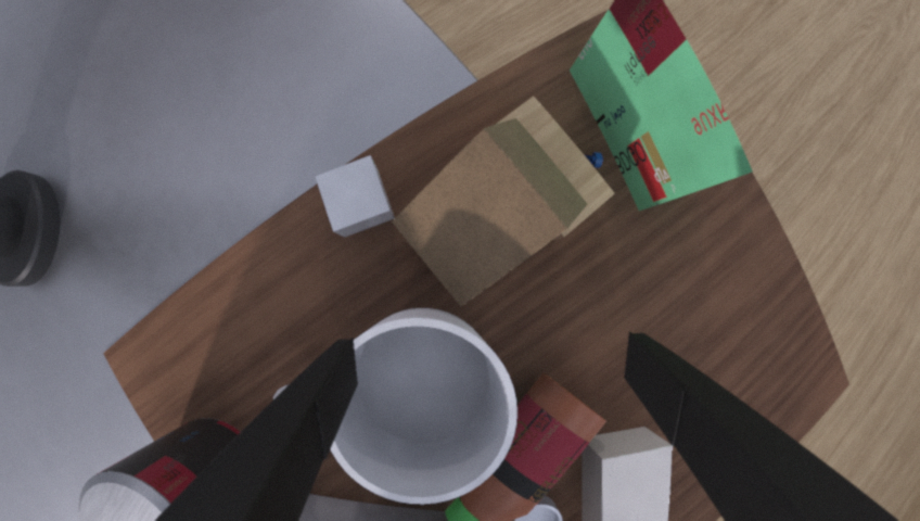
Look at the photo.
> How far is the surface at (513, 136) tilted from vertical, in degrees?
40 degrees.
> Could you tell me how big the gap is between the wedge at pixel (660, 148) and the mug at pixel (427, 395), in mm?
128 mm.
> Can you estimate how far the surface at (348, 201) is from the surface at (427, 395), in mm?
120 mm.
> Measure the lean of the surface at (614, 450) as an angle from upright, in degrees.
1 degree.
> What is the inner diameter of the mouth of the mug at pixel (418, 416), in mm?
79 mm.
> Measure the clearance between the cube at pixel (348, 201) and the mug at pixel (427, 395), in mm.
53 mm.
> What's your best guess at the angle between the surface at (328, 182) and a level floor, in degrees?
0 degrees.
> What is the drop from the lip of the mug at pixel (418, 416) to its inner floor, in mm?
75 mm.
